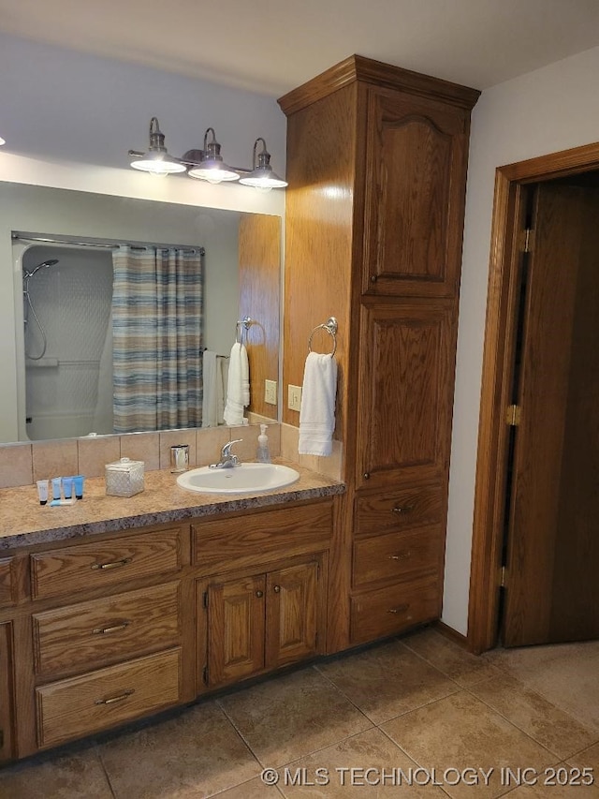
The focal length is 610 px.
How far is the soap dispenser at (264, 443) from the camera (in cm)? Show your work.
Endpoints: (263, 423), (263, 463)
Actual size: about 17.0 cm
Apparent size = 463 - 423 = 40 px
Depth = focal length * actual size / apparent size = 610 * 17.0 / 40 = 259.2 cm
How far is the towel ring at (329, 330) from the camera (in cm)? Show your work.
Endpoints: (333, 316), (333, 356)
Actual size: about 16.0 cm
Apparent size = 356 - 316 = 40 px
Depth = focal length * actual size / apparent size = 610 * 16.0 / 40 = 244.0 cm
